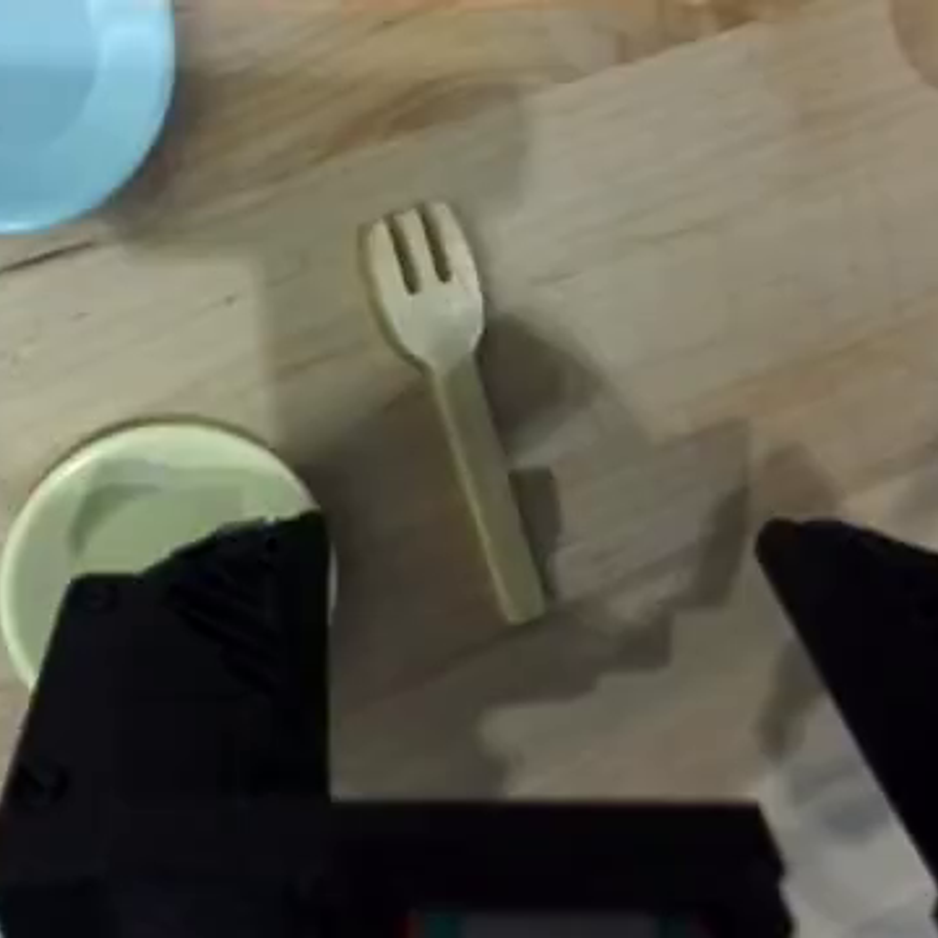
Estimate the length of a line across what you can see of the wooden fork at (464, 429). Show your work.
Real size ≈ 11.4 cm
Endpoints: (404, 209), (517, 623)
Apparent size = √((517 − 404)² + (623 − 209)²) = 429 px
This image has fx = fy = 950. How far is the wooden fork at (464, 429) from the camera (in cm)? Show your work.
Distance from the camera = focal length × real size / apparent size = 950 × 11.4 / 429 = 25.2 cm
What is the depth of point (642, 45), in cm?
24.2
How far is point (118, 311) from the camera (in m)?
0.222
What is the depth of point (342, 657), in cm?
25.1
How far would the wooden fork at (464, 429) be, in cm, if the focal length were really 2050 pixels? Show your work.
Distance from the camera = focal length × real size / apparent size = 2050 × 11.4 / 429 = 54.5 cm
